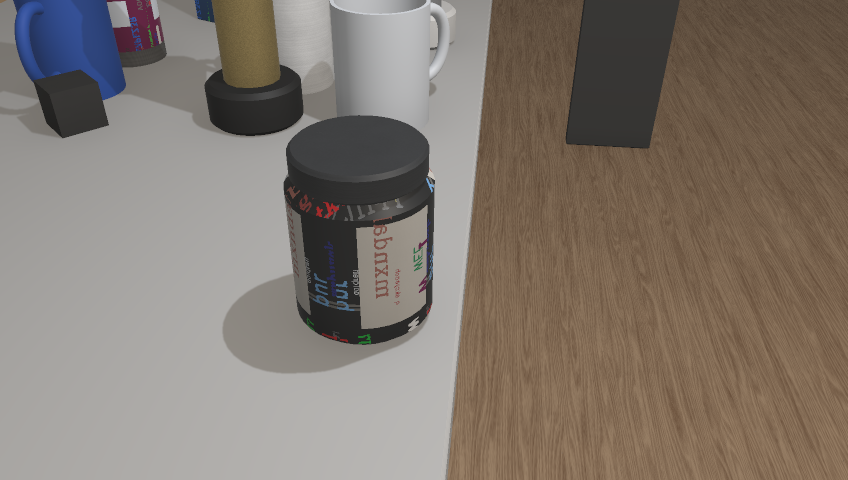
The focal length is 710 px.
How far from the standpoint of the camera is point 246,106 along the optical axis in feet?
1.79

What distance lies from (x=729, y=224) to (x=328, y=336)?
1.43m

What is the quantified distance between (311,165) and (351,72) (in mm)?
242

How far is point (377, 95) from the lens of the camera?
1.781ft

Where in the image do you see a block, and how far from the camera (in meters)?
(71, 103), 0.550 meters

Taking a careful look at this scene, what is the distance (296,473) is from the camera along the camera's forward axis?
0.30m

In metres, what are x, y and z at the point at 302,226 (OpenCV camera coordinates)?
(-0.056, -0.006, 0.329)

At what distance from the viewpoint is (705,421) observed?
1116 millimetres

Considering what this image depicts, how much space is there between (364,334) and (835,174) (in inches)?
70.60

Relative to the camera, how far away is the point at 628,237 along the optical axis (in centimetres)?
154.2

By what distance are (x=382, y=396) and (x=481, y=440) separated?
2.580 ft

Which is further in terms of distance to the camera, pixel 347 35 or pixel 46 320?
pixel 347 35

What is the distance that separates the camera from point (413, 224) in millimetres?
330

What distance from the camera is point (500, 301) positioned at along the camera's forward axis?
1357 mm

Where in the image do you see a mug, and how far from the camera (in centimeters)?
(386, 57), 52.7 centimeters

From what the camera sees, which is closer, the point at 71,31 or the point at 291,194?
the point at 291,194

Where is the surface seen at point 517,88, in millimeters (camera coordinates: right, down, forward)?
(292, -473, 2229)

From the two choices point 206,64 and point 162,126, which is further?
point 206,64

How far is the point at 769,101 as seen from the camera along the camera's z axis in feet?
7.10
